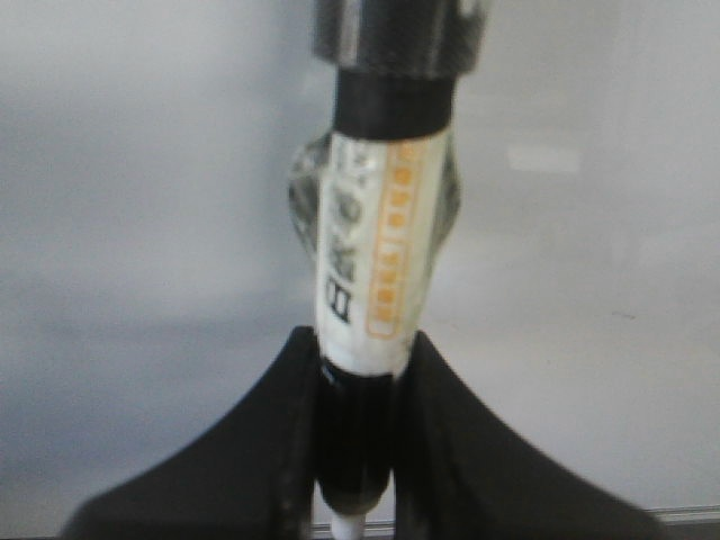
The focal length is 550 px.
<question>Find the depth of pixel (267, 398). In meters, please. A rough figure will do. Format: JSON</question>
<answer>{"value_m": 0.09}</answer>
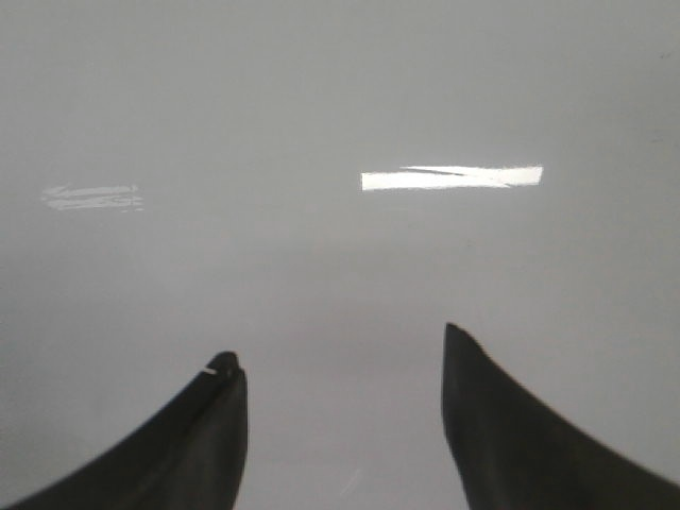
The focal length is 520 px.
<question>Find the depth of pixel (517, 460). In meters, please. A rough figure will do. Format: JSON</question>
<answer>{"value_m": 0.07}</answer>
